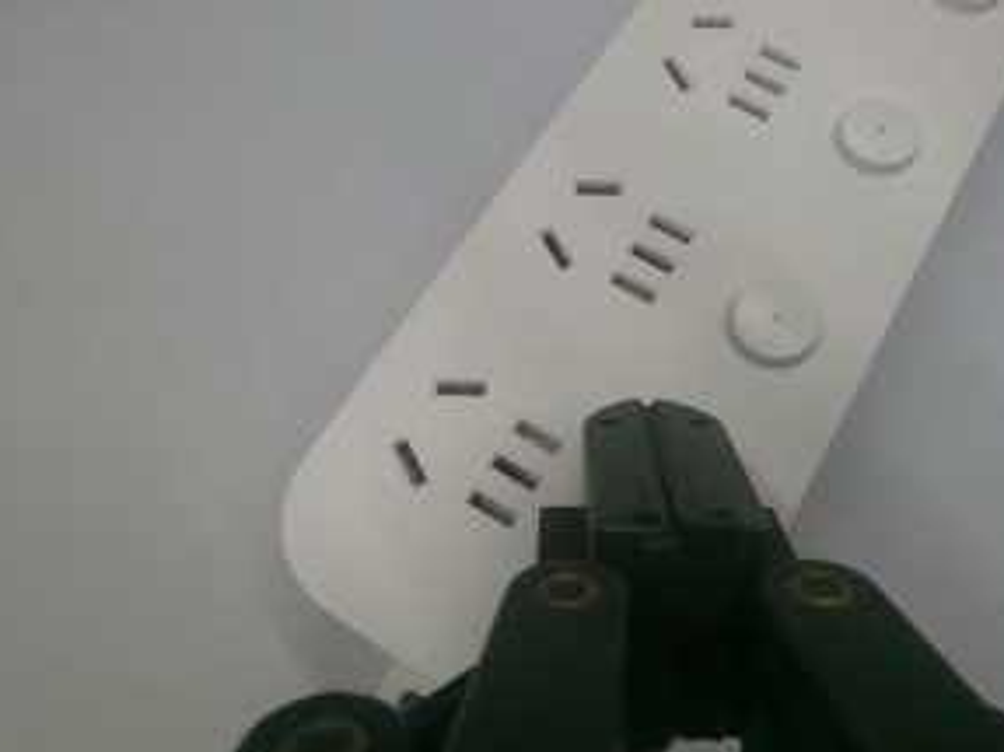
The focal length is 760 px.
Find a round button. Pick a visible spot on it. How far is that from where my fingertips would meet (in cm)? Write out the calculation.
Where the fingertips would meet: at (622, 463), depth ≈ 11.2 cm
Round button: at (771, 313), depth ≈ 12.0 cm
Ahead = object depth − fingertip depth = 12.0 − 11.2 = 0.8 cm
Right of the fingertips ≈ 2.4 cm
Down from the fingertips ≈ -2.3 cm
Total distance = √(ahead² + right² + down²) = √(0.8² + 2.4² + (-2.3)²) = 3.4 cm
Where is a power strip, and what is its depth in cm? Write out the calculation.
Position in the image: (683, 264)
Opposite edges: (510, 176), (841, 417)
Span in pixels = √((841 − 510)² + (417 − 176)²) = 409 px
Actual span ≈ 6.7 cm
Distance from the camera = focal length × actual span / span in pixels = 760 × 6.7 / 409 = 12.4 cm
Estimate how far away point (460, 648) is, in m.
0.10
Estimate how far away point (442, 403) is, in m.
0.12
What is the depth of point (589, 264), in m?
0.12
